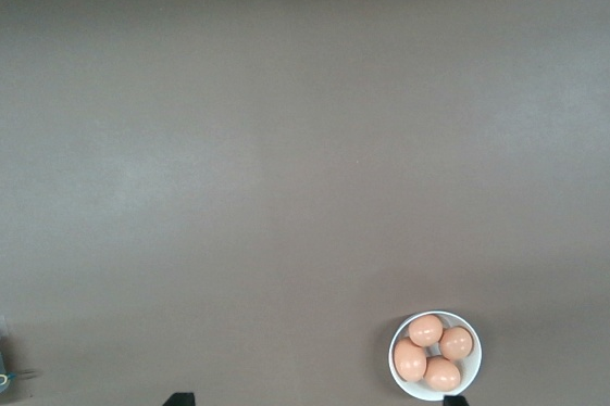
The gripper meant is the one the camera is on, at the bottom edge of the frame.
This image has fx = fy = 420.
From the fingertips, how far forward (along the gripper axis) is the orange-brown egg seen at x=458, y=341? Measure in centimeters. 36.0 centimeters in the pointing direction.
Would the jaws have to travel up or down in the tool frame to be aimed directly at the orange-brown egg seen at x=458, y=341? Move the gripper down.
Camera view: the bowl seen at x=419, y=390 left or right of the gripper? Pretty sure it's right.
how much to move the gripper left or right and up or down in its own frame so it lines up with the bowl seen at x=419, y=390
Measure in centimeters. Shift 10.3 centimeters to the right and 16.3 centimeters down.
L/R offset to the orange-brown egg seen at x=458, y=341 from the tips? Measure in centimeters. It's 15.1 centimeters to the right.
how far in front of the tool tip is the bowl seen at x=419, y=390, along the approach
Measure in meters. That'd be 0.361 meters.
